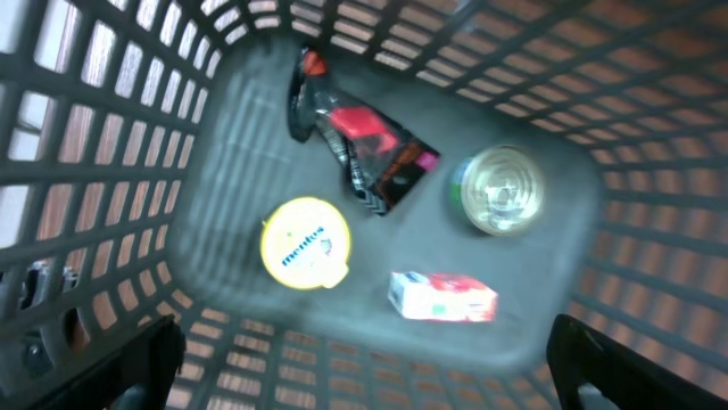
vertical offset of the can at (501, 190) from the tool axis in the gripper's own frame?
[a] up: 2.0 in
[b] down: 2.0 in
[b] down: 2.0 in

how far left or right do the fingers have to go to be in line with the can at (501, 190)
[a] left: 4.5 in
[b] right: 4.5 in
[b] right: 4.5 in

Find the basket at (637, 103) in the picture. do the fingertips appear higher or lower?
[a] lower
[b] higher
[a] lower

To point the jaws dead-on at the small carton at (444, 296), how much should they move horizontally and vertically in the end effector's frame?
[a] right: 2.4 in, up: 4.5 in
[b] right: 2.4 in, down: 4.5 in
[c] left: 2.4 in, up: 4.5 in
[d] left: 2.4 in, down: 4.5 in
[b] right: 2.4 in, down: 4.5 in

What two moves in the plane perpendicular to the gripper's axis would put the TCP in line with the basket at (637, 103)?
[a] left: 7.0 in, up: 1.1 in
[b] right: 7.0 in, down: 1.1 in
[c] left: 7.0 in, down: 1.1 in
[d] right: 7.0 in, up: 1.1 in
[d] right: 7.0 in, up: 1.1 in

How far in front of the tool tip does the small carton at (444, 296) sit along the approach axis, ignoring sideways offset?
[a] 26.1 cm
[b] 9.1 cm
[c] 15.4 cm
[c] 15.4 cm

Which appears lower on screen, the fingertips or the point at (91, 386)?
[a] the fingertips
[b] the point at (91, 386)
[b] the point at (91, 386)

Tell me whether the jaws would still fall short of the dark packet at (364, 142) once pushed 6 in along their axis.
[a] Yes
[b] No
[a] Yes

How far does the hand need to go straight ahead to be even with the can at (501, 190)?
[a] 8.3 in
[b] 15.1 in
[a] 8.3 in

